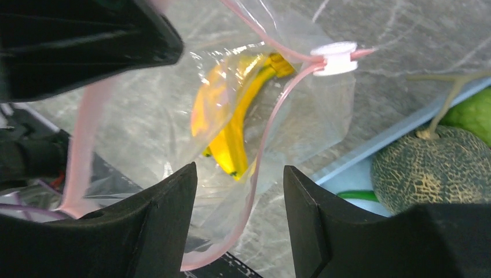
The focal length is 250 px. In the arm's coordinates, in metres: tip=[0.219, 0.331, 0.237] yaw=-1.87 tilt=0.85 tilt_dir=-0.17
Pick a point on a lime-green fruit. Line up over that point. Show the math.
Lime-green fruit: pixel (468, 117)
Going straight down, the gripper lands at: (270, 145)
Gap right in the image ≈ 0.229 m
Gap up in the image ≈ 0.037 m
Image right, in the arm's axes = (cos(yaw), sin(yaw)) = (cos(-1.87), sin(-1.87)) = (-0.295, -0.956)
Image up, in the arm's axes = (-sin(yaw), cos(yaw)) = (0.956, -0.295)
Move = gap right × image right + gap up × image up = 0.229 × (-0.295, -0.956) + 0.037 × (0.956, -0.295) = (-0.032, -0.230) m
New position = tip + move = (0.219, 0.331) + (-0.032, -0.230) = (0.187, 0.101) m
Length of the move = √((-0.032)² + (-0.230)²) = 0.232 m
Lined up to begin with (within 0.02 m)? 0.232 ≥ 0.02, so no
